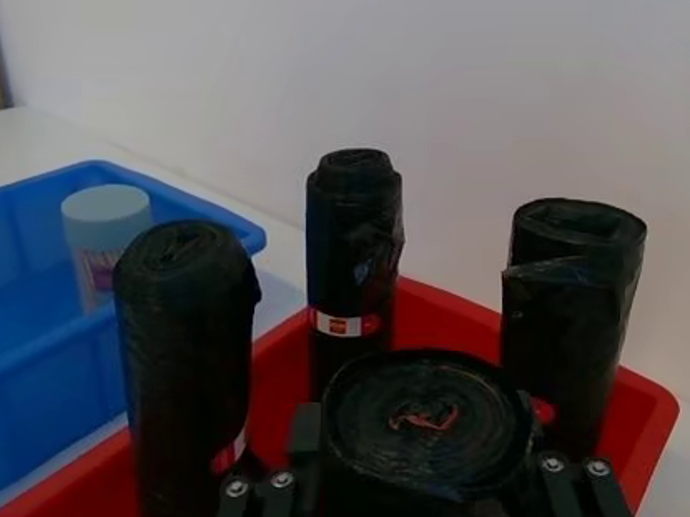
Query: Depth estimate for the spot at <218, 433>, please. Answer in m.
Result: approx. 0.218 m
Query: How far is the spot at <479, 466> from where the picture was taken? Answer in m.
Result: approx. 0.131 m
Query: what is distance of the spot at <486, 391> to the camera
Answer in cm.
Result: approx. 14.7 cm
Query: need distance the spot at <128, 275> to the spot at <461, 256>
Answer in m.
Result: approx. 0.309 m
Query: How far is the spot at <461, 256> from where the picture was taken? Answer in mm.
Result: approx. 465 mm
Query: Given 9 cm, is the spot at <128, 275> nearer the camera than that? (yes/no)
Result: no
